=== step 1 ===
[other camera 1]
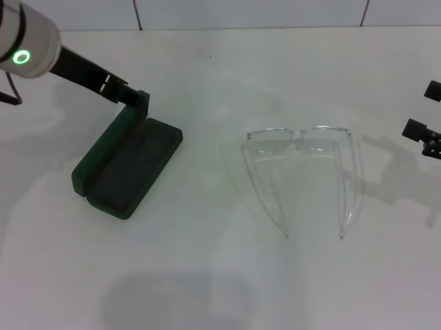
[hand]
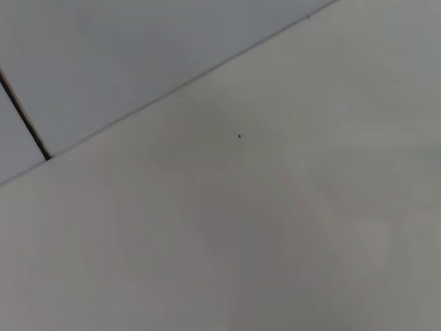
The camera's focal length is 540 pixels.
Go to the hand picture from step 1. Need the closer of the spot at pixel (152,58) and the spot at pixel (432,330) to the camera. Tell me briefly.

The spot at pixel (432,330) is closer to the camera.

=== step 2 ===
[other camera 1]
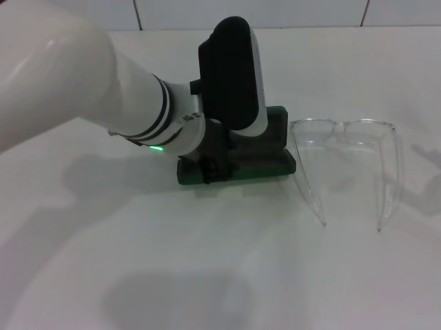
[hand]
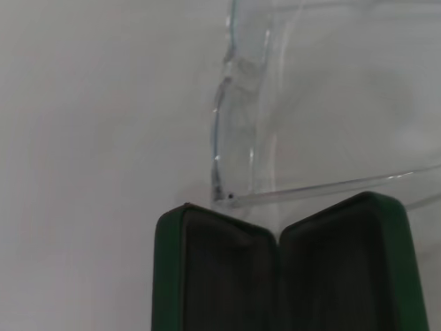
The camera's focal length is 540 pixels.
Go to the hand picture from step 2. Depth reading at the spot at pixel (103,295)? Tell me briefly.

That's 289 millimetres.

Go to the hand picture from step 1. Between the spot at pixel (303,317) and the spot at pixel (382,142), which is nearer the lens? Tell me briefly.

The spot at pixel (303,317) is closer.

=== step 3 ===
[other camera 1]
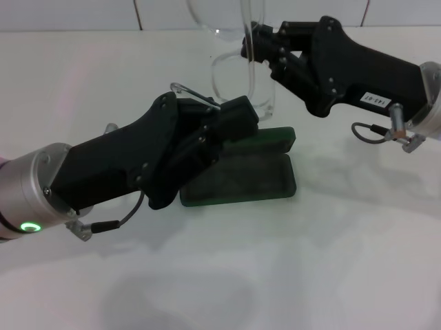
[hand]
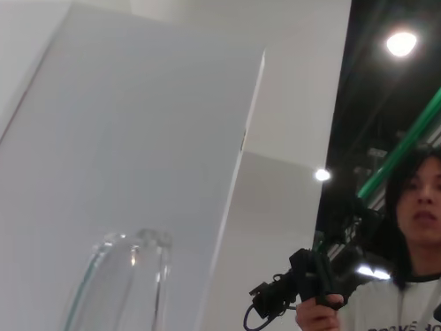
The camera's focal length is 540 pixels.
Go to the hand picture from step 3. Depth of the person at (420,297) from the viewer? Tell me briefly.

Estimated at 1011 millimetres.

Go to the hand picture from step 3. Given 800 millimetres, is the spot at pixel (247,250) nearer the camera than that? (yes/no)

No.

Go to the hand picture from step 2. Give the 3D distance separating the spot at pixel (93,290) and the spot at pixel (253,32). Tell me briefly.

About 174 millimetres.

